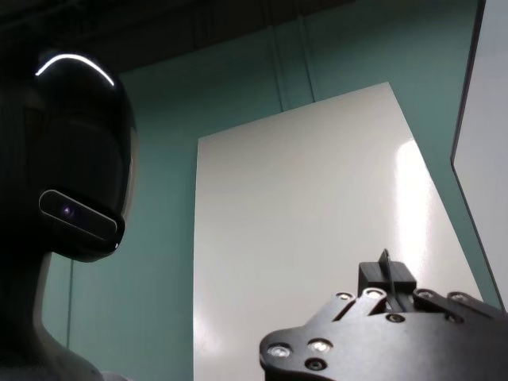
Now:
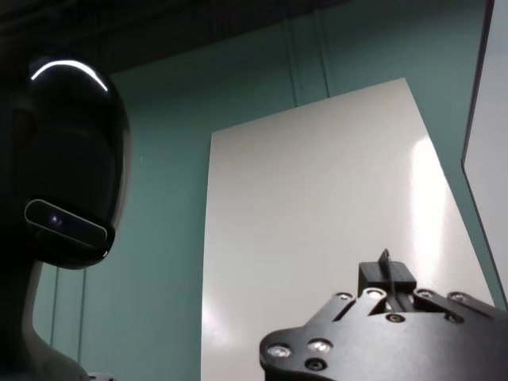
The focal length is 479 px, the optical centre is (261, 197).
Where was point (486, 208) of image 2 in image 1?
[477, 204]
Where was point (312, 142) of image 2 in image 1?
[299, 146]
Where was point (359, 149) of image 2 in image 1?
[347, 152]
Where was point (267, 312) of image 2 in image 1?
[259, 315]
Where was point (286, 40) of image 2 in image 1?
[271, 46]
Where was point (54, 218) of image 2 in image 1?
[66, 209]
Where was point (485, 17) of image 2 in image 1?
[476, 15]
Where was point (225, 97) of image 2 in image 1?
[211, 103]
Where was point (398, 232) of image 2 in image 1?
[387, 233]
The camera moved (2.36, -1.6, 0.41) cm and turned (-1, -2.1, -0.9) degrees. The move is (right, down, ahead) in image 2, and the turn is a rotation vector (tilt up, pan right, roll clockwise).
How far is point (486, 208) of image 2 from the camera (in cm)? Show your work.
In image 1: (477, 204)
Lens distortion: small
With the camera's turn undone = (477, 204) rotated by (1, 2.1, 0.9) degrees = (498, 199)
Shift in x = 498 - 486 = 12 px
Pixels from centre = 498 - 261 = 237 px
Depth = (focal length × move right - pixels from centre × move ahead) / shift = (479 × 2.36 - 237 × 0.41) / 12 = (1130.44 - 97.17) / 12 = 1033.27 / 12 = 86.1 cm
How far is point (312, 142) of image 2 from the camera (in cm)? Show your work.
In image 1: (299, 146)
Lens distortion: small
With the camera's turn undone = (299, 146) rotated by (1, 2.1, 0.9) degrees = (318, 138)
Shift in x = 318 - 312 = 6 px, too small to triangulate
Estimated depth ≈ 183.3 cm
